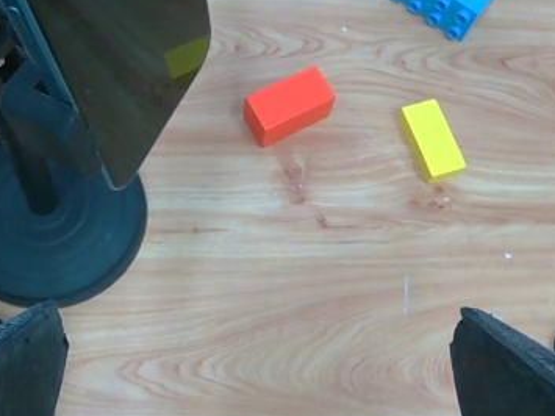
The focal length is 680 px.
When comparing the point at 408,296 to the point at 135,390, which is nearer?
the point at 135,390

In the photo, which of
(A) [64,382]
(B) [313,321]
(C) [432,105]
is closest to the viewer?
(A) [64,382]

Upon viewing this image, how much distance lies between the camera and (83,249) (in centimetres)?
37.4

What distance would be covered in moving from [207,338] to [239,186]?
0.095 meters

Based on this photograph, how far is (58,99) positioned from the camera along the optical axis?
0.579 feet

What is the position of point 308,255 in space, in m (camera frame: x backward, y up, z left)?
(-0.403, -0.029, -0.018)

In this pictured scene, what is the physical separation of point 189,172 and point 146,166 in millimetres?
27

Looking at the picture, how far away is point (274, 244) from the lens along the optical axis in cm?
40.3

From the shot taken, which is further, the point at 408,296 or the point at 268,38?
the point at 268,38

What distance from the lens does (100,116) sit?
0.630 feet

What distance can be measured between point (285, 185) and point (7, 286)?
0.171m

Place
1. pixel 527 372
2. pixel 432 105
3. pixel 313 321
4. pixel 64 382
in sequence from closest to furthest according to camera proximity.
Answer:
pixel 527 372, pixel 64 382, pixel 313 321, pixel 432 105

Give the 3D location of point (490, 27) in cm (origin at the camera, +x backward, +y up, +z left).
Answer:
(-47.6, 12.5, -14.7)

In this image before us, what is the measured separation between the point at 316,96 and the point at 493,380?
306mm

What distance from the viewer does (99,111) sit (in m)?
0.190

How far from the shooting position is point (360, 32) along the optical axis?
46.3 centimetres

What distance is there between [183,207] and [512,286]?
0.670 feet

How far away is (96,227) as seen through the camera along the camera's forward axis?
1.244 feet

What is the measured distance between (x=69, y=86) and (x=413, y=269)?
27.9 cm

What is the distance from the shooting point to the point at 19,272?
14.42 inches

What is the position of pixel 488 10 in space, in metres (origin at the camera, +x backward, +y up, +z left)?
(-0.481, 0.138, -0.147)

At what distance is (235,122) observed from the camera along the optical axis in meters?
0.429

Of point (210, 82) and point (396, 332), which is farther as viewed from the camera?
point (210, 82)
